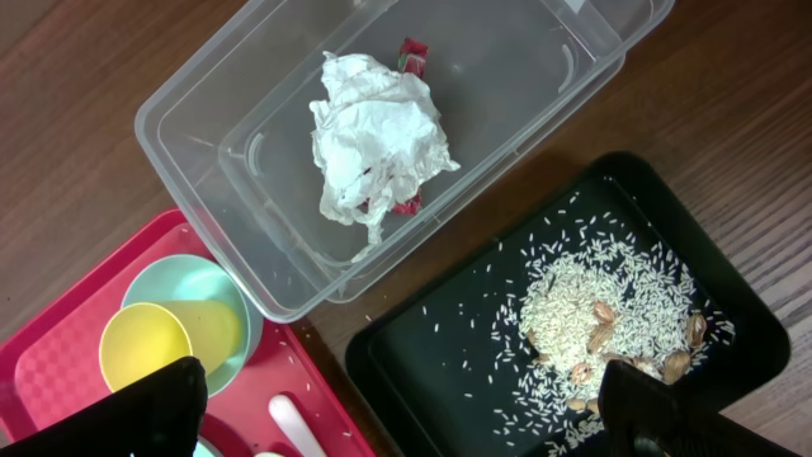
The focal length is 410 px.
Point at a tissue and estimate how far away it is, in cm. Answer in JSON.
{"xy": [374, 140], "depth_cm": 31.4}
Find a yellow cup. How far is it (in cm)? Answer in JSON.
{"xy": [145, 345], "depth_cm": 31.7}
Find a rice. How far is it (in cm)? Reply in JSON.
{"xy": [572, 300], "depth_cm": 33.0}
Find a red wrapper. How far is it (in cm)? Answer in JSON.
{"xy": [412, 53], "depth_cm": 32.2}
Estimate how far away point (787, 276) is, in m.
0.310
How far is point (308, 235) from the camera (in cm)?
36.5
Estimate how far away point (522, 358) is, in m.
0.336
